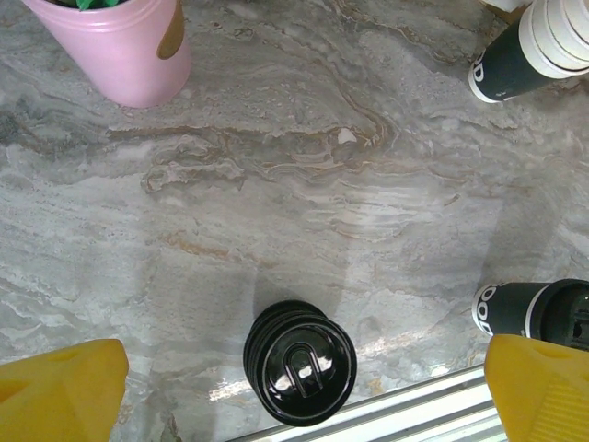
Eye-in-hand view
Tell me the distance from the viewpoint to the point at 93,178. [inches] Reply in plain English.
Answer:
The point at 93,178 has a depth from the camera of 14.2 inches.
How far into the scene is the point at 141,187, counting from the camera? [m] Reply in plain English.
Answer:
Measured from the camera, the point at 141,187 is 0.369 metres away.
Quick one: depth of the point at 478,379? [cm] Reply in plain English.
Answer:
Seen from the camera, the point at 478,379 lies at a depth of 42.3 centimetres.
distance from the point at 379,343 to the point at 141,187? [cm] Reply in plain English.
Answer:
The distance separating the point at 379,343 and the point at 141,187 is roughly 30.7 centimetres.
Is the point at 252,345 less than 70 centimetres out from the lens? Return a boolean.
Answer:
true
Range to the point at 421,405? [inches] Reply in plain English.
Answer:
In this image, the depth of the point at 421,405 is roughly 16.1 inches.
